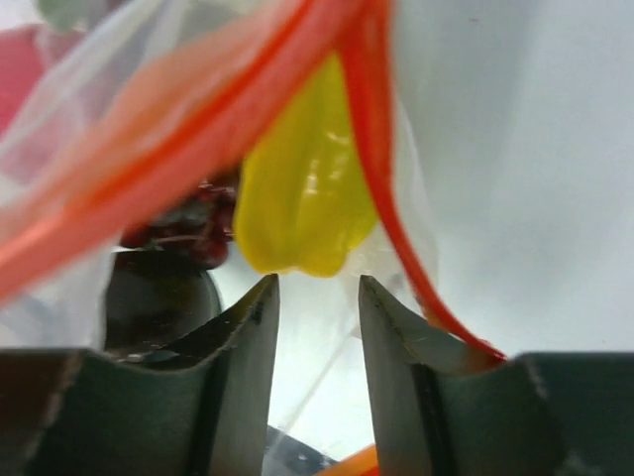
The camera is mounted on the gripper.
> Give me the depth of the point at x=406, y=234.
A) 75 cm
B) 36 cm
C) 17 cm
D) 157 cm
C
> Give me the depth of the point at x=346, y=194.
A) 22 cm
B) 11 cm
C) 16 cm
C
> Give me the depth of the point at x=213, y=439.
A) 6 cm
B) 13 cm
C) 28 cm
A
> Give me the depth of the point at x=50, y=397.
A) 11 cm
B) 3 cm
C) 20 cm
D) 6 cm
B
